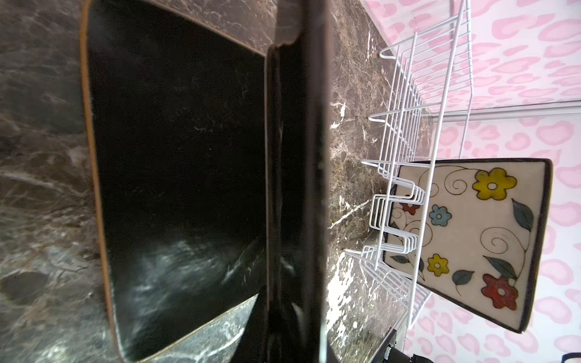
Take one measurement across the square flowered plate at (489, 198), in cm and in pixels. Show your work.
Real span ~ 21.4 cm
Edge pixels: (471, 311), (496, 159)
Span in the image = sqrt((496 - 471)**2 + (311 - 159)**2) = 154 px
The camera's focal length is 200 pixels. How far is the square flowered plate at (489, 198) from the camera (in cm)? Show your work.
Distance = focal length * real span / span in the image = 200 * 21.4 / 154 = 27.8 cm
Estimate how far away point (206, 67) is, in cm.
14.8
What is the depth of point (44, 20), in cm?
9.9
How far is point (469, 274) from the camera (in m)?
0.311
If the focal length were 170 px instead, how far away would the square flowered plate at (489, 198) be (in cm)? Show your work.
Distance = focal length * real span / span in the image = 170 * 21.4 / 154 = 23.6 cm
